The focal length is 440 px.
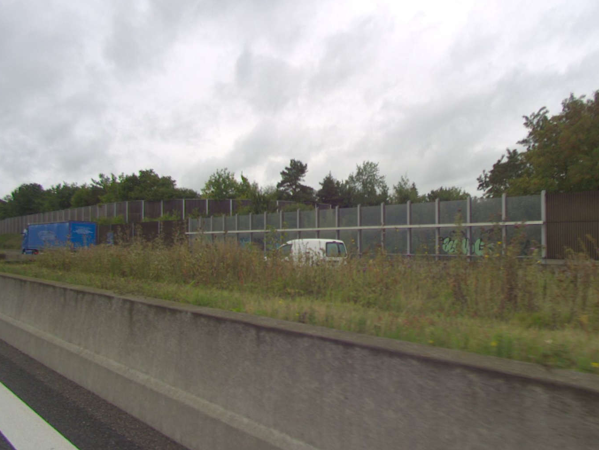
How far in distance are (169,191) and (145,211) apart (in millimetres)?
5618

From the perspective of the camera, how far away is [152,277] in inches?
320

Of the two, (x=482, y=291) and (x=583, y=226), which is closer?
(x=482, y=291)

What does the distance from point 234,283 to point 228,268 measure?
44.3 inches

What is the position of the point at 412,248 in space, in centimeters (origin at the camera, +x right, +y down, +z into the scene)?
(132, 27, 507)

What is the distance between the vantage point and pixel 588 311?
10.1ft

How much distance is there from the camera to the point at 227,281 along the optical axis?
6552 millimetres

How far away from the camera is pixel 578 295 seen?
3875 mm

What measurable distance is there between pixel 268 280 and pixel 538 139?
32953mm

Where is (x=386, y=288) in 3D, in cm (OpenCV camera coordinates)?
(101, 72, 503)

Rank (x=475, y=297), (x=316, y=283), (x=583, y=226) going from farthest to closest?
(x=583, y=226) → (x=316, y=283) → (x=475, y=297)

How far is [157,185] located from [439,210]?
215 ft

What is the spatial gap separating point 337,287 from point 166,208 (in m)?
76.5

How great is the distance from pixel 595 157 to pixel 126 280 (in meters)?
26.6

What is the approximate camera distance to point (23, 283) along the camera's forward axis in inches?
272

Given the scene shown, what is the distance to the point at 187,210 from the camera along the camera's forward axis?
254ft

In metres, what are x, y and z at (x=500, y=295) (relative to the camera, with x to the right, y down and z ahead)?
(1.91, 0.65, 4.02)

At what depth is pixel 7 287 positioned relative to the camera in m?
7.51

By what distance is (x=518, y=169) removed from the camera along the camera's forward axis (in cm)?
4073

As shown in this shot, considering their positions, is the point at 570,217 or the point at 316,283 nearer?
the point at 316,283

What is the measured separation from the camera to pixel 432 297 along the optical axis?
463 cm

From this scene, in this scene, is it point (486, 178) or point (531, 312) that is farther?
point (486, 178)

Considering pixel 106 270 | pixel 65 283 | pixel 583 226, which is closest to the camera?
pixel 65 283
